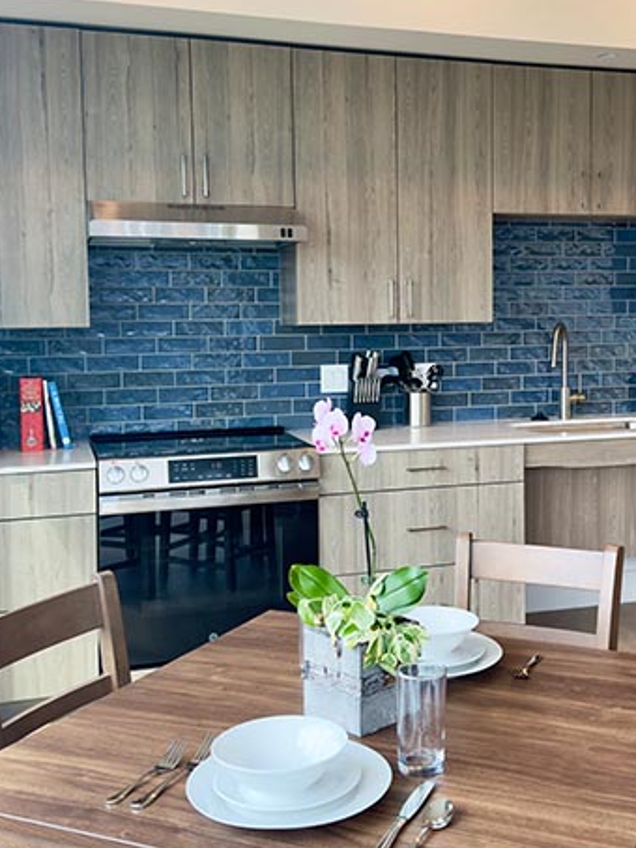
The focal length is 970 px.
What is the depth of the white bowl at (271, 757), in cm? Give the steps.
Edges: (210, 745), (348, 745)
Real size ≈ 19.3 cm
Apparent size = 348 − 210 = 138 px
Distance = focal length × real size ÷ apparent size = 970 × 19.3 ÷ 138 = 135.7 cm
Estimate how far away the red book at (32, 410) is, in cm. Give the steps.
Edges: (31, 377), (33, 453)
Real size ≈ 29.0 cm
Apparent size = √((33 − 31)² + (453 − 377)²) = 76 px
Distance = focal length × real size ÷ apparent size = 970 × 29.0 ÷ 76 = 370.1 cm
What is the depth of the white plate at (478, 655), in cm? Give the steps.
Edges: (487, 635), (451, 679)
Real size ≈ 10.5 cm
Apparent size = √((487 − 451)² + (679 − 635)²) = 57 px
Distance = focal length × real size ÷ apparent size = 970 × 10.5 ÷ 57 = 178.7 cm
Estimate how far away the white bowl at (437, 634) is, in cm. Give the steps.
Edges: (407, 618), (479, 619)
Real size ≈ 13.7 cm
Apparent size = √((479 − 407)² + (619 − 618)²) = 72 px
Distance = focal length × real size ÷ apparent size = 970 × 13.7 ÷ 72 = 184.6 cm
